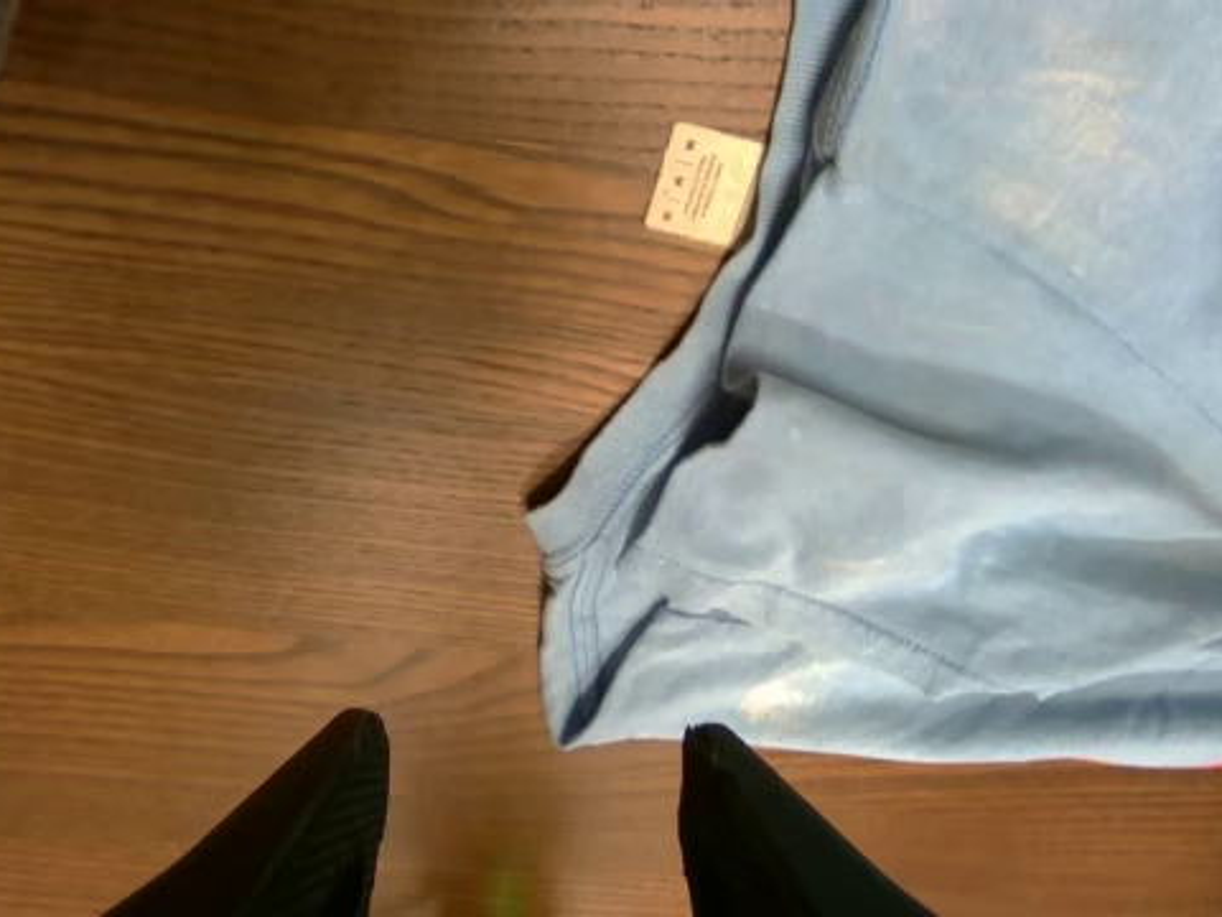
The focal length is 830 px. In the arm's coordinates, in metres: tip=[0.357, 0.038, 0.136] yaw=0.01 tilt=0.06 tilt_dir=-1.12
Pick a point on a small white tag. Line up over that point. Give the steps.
Small white tag: at (709, 161)
Spot straight below the gripper: (525, 320)
Offset right in the picture ≈ 0.045 m
Offset up in the picture ≈ 0.042 m
Picture right, in the arm's axes = (cos(yaw), sin(yaw)) = (cos(0.01), sin(0.01)) = (1.000, 0.010)
Picture up, in the arm's axes = (-sin(yaw), cos(yaw)) = (-0.010, 1.000)
Move = offset right · picture right + offset up · picture up = 0.045 · (1.000, 0.010) + 0.042 · (-0.010, 1.000) = (0.045, 0.042) m
Goal = tip + move = (0.357, 0.038) + (0.045, 0.042) = (0.402, 0.080) m
Length of the move = √(0.045² + 0.042²) = 0.062 m
Lined up to begin with (within 0.02 m)? 0.062 ≥ 0.02, so no
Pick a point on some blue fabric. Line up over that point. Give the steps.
Blue fabric: at (940, 531)
Spot straight below the gripper: (525, 320)
Offset right in the picture ≈ 0.130 m
Offset up in the picture ≈ -0.068 m
Picture right, in the arm's axes = (cos(yaw), sin(yaw)) = (cos(0.01), sin(0.01)) = (1.000, 0.010)
Picture up, in the arm's axes = (-sin(yaw), cos(yaw)) = (-0.010, 1.000)
Move = offset right · picture right + offset up · picture up = 0.130 · (1.000, 0.010) + (-0.068) · (-0.010, 1.000) = (0.131, -0.067) m
Goal = tip + move = (0.357, 0.038) + (0.131, -0.067) = (0.488, -0.029) m
Length of the move = √(0.131² + (-0.067)²) = 0.147 m
Lined up to begin with (within 0.02 m)? 0.147 ≥ 0.02, so no
